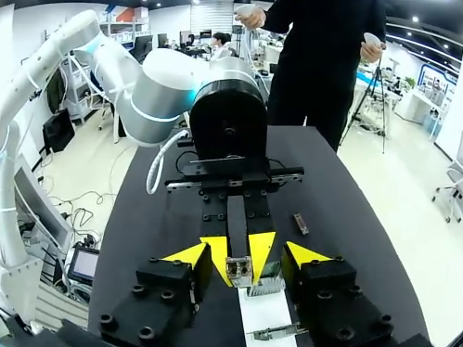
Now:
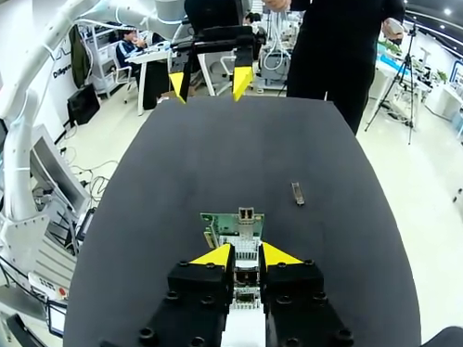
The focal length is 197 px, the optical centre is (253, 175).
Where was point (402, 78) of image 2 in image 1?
[373, 90]
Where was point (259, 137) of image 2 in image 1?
hidden
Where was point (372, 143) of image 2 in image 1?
[349, 157]
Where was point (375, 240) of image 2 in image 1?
[373, 255]
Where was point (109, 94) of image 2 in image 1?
[83, 119]
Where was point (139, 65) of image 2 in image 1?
hidden
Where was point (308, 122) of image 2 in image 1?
[297, 151]
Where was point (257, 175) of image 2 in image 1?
hidden
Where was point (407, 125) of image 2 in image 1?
[380, 135]
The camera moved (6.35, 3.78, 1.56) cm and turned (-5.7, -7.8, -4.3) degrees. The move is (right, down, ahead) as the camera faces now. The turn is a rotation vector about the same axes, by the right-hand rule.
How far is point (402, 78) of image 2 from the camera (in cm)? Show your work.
Match in image 1: (373, 90)
Lens distortion: too large to triangulate
Depth by eye ≈ 153.9 cm
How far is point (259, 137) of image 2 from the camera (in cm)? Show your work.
Match in image 1: hidden, so can't triangulate
Depth by eye ≈ 51.2 cm
